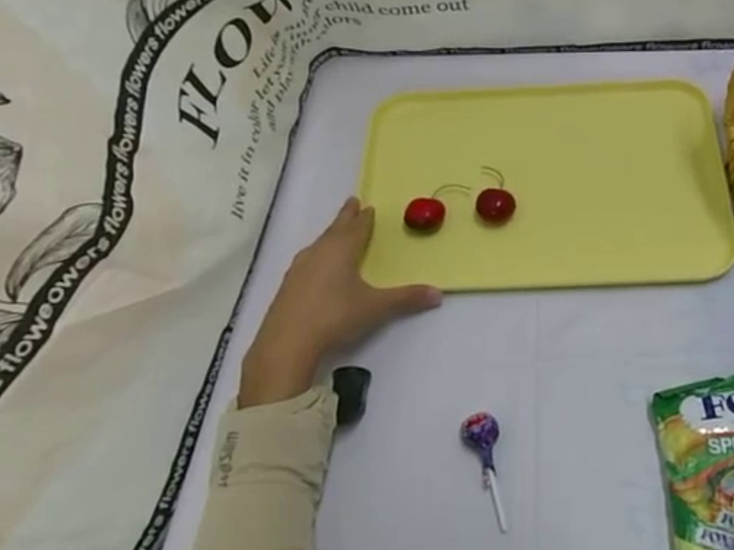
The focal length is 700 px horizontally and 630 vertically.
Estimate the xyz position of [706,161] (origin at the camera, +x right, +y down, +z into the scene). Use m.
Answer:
(0.275, -0.100, 0.531)

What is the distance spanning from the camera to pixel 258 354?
49.0cm

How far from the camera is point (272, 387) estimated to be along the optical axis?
47.7 centimetres

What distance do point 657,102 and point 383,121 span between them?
0.25 m

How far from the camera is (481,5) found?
60.2 cm

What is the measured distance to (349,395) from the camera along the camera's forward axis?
528 mm

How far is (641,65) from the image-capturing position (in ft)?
2.01

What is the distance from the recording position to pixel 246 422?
18.07 inches

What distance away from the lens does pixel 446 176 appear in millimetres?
596

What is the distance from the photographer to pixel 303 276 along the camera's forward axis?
0.52 metres

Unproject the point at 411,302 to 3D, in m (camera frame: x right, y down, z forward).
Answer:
(0.033, 0.022, 0.532)

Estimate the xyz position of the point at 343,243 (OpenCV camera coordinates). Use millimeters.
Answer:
(-17, -26, 535)

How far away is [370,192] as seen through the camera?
0.61m
